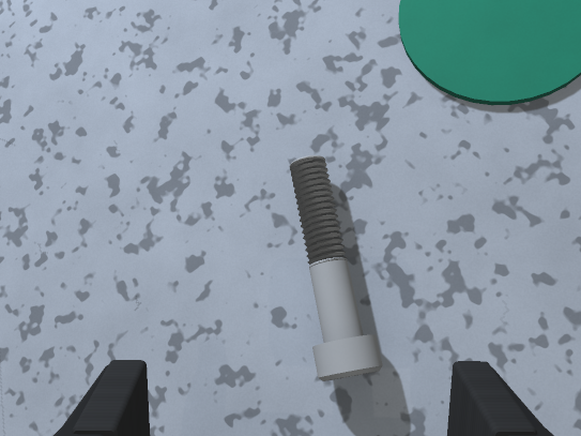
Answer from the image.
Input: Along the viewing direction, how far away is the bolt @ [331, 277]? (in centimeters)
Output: Roughly 23.0 centimeters.
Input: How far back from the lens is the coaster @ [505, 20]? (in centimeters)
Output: Close to 25.5 centimeters.
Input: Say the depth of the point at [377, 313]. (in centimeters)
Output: About 24.2 centimeters.
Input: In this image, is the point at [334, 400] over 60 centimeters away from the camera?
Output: No.
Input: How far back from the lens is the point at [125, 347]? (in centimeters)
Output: 26.3 centimeters.
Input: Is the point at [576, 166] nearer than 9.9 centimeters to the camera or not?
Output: No.
